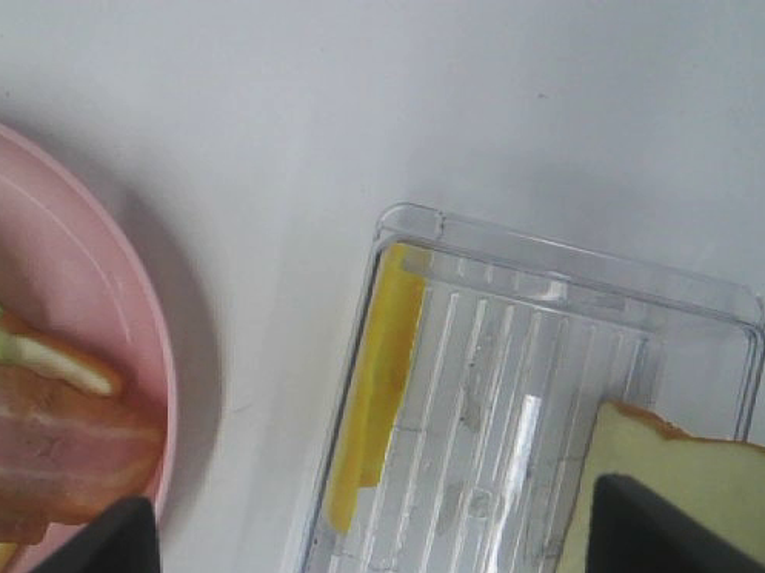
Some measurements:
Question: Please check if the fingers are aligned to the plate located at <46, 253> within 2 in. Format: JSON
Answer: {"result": false}

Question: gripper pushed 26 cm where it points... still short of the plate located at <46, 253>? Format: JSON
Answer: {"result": false}

